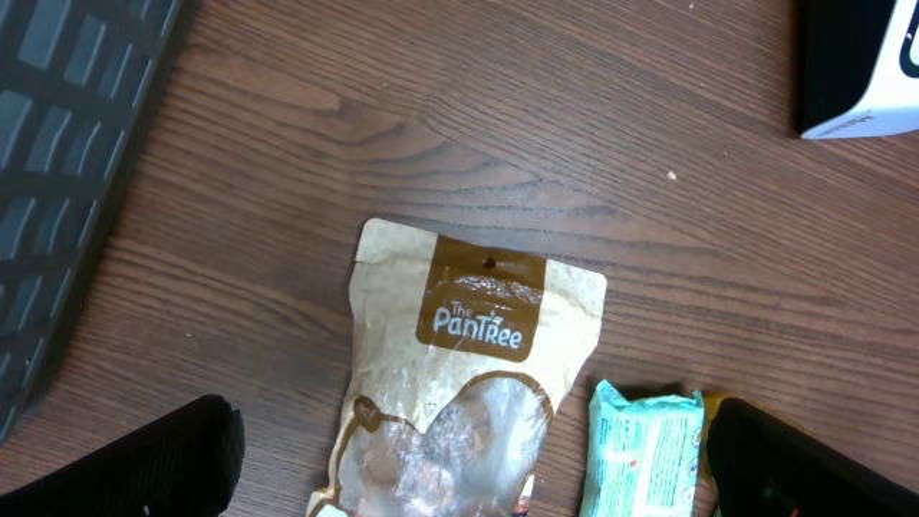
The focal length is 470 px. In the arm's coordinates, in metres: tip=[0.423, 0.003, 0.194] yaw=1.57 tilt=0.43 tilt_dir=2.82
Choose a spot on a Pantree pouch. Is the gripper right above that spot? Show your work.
Pantree pouch: pixel (477, 316)
Spot straight below the gripper: (415, 303)
Error right in the image ≈ 0.035 m
Error up in the image ≈ -0.008 m
Image right, in the arm's axes = (cos(yaw), sin(yaw)) = (cos(1.57), sin(1.57)) = (0.001, 1.000)
Image up, in the arm's axes = (-sin(yaw), cos(yaw)) = (-1.000, 0.001)
Move = error right · image right + error up · image up = 0.035 · (0.001, 1.000) + (-0.008) · (-1.000, 0.001) = (0.008, 0.035) m
Target = tip + move = (0.423, 0.003) + (0.008, 0.035) = (0.431, 0.038) m
Length of the move = √(0.008² + 0.035²) = 0.036 m
Lined up (within 0.02 m)? 0.036 ≥ 0.02, so no
